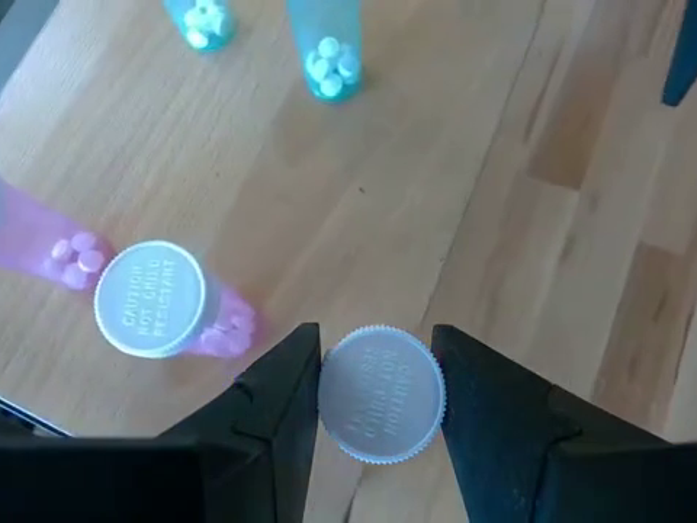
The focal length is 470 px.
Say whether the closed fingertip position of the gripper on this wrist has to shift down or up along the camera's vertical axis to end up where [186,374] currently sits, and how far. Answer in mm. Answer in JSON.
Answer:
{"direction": "down", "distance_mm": 19}

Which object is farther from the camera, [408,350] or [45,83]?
[45,83]

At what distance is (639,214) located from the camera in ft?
1.043

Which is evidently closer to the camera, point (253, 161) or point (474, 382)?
point (474, 382)

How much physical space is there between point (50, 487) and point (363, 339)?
0.216 ft

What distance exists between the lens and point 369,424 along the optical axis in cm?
9.1

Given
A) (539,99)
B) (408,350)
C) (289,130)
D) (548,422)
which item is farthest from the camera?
(539,99)

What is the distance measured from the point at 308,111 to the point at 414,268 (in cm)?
7.5

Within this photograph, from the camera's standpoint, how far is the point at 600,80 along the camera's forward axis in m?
0.344

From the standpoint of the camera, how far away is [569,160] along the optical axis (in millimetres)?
330

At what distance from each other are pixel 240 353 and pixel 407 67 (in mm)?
127

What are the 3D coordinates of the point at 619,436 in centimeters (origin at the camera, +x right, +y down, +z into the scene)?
(3.5, 2.2, 6.0)

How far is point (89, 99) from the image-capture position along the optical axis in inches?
7.58

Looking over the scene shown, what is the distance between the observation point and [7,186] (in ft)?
0.416

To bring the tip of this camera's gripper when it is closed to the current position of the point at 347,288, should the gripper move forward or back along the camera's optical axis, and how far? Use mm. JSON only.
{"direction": "forward", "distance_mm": 56}

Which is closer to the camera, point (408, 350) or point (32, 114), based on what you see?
point (408, 350)

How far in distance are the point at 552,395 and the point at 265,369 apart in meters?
0.046

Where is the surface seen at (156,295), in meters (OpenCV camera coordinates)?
(-0.044, 0.008, 0.106)

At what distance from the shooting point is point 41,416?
0.160 meters

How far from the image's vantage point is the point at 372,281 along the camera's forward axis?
166mm

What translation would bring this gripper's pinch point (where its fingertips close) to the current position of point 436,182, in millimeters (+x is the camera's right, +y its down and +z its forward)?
(24, -49, 64)

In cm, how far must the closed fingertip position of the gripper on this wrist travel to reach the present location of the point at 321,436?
6.0

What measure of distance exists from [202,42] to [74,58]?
0.058m

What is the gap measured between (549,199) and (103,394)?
29.0 centimetres

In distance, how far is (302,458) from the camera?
78 millimetres

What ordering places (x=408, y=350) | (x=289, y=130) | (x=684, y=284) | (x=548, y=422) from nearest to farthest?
(x=548, y=422), (x=408, y=350), (x=289, y=130), (x=684, y=284)

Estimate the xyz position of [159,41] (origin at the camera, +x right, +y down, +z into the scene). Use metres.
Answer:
(-0.080, -0.093, 0.197)
